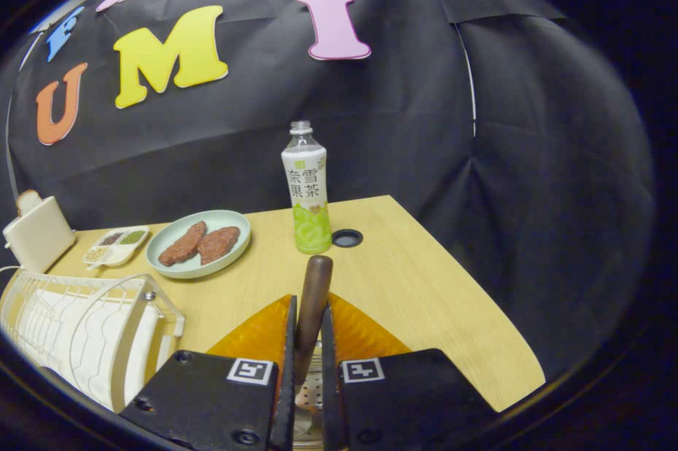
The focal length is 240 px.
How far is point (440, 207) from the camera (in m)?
0.71
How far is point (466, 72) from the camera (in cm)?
50.6
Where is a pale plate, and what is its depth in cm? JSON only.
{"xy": [220, 218], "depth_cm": 46.9}
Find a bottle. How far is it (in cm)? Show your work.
Position in the image: (305, 153)
Opposite edges: (289, 188), (326, 186)
Apparent size = √((326 - 289)² + (188 - 186)²) = 37 px
Physical size ≈ 4.8 cm
Distance = focal length × physical size / apparent size = 240 × 4.8 / 37 = 31.1 cm
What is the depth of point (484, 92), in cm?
47.3
